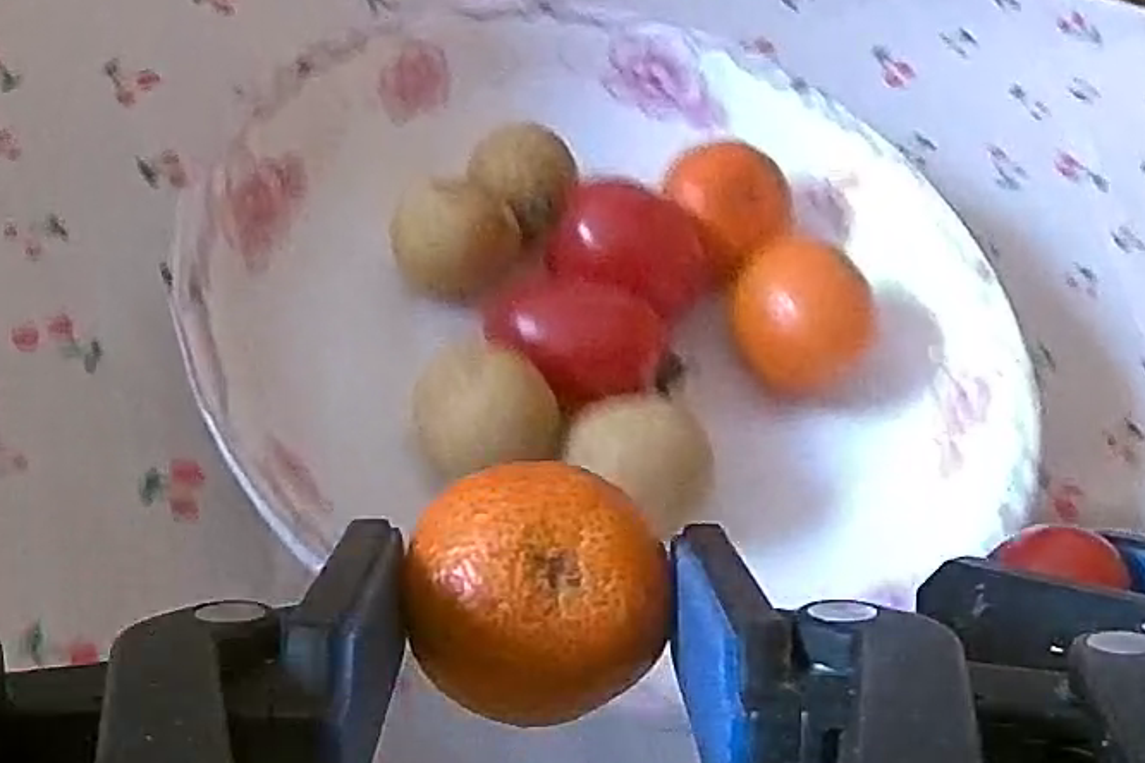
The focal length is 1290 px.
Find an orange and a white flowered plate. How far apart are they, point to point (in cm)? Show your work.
Orange: pixel (530, 583), depth ≈ 14.1 cm
White flowered plate: pixel (855, 490), depth ≈ 27.3 cm
Gap in the image plane ≈ 7.0 cm
Depth gap = 27.3 − 14.1 = 13.2 cm
Total distance = √(gap in the image plane² + depth gap²) = √(7.0² + 13.2²) = 14.9 cm
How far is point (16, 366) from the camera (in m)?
0.24
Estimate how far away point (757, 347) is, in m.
0.28
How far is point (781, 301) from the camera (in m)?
0.27
